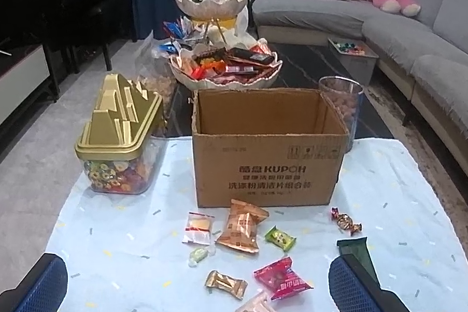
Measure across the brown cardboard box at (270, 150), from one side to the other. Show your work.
Real size ≈ 20.7 cm
Opposite edges: (269, 89), (271, 206)
Apparent size = √((271 - 269)² + (206 - 89)²) = 117 px
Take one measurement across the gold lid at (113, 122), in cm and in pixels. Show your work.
Real size ≈ 10.3 cm
Opposite edges: (92, 113), (146, 137)
Apparent size = √((146 - 92)² + (137 - 113)²) = 59 px
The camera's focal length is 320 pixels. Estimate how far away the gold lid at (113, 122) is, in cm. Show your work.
Depth = focal length · real size / apparent size = 320 · 10.3 / 59 = 55.9 cm
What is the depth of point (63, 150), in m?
1.431
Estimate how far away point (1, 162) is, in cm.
138.9
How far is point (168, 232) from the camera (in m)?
0.505
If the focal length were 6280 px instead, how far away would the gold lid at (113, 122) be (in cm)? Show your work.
Depth = focal length · real size / apparent size = 6280 · 10.3 / 59 = 1096.3 cm
